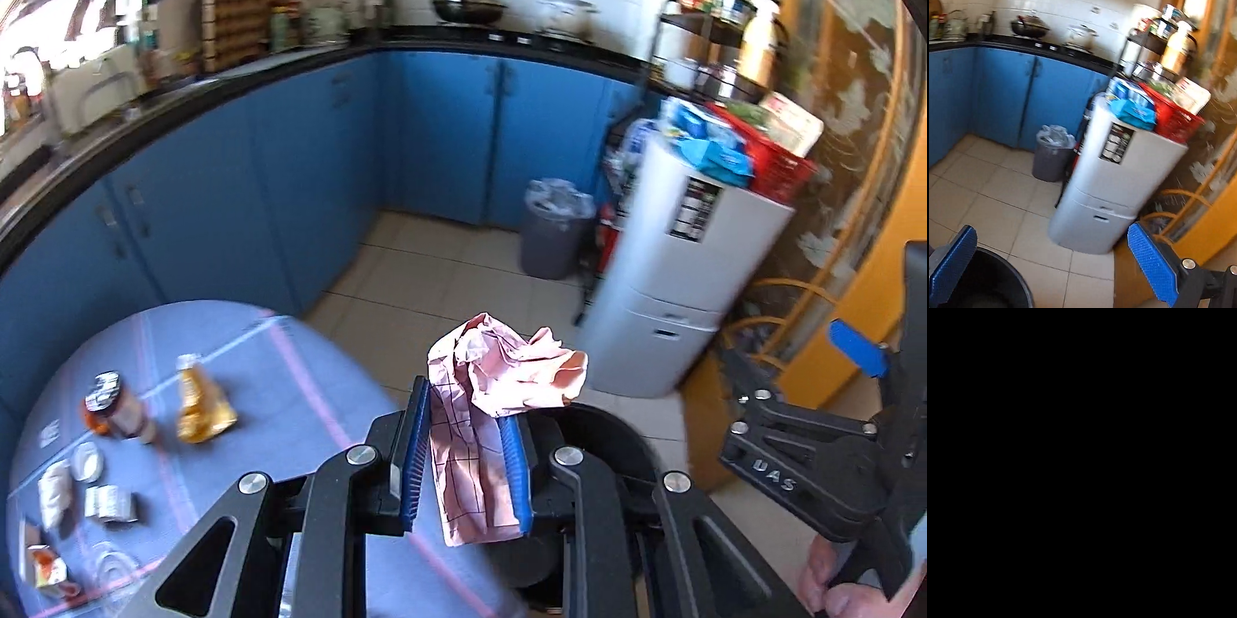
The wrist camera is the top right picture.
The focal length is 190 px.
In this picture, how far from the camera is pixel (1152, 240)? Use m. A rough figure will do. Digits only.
0.09
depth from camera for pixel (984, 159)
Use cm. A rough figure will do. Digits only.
122
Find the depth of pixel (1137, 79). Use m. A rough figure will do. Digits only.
0.77
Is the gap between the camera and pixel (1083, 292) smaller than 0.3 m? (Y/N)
N
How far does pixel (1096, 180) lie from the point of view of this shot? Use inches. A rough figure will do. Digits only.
27
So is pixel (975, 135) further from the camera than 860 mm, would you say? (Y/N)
Y
